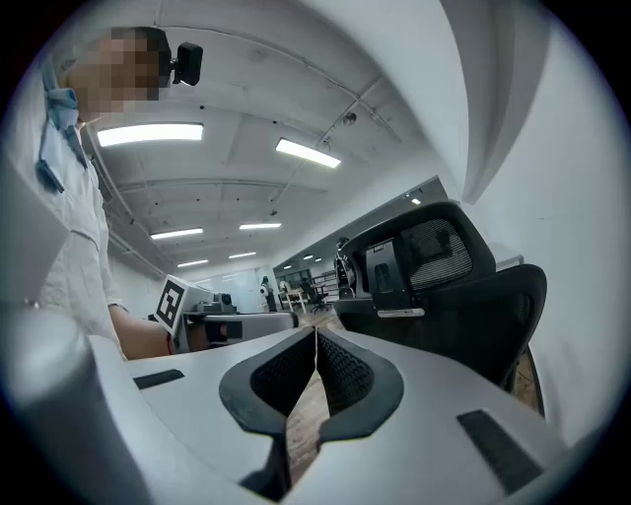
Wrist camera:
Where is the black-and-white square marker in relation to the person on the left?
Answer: The marker is next to the person's forearm, on a pale device by their hand.
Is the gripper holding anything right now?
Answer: No, nothing.
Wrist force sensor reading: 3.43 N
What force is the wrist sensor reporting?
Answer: The wrist sensor is reporting a force of 3.43 N.
How far into the scene is the chair at 445,287, counting from the camera in meters? Roughly is fine. Number only.
Answer: 0.2
Quick one: the spot at 214,159 or the spot at 252,124, which is farther out from the camera?
Answer: spot at 214,159
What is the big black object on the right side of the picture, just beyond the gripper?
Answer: It is a black office chair with a mesh back.
Is the spot at 284,172 in excess of 4 m from the lens? Reply YES or NO.
Answer: NO.
Please tell me whether the spot at 420,300 or the spot at 226,154 is farther from the camera.
Answer: spot at 226,154
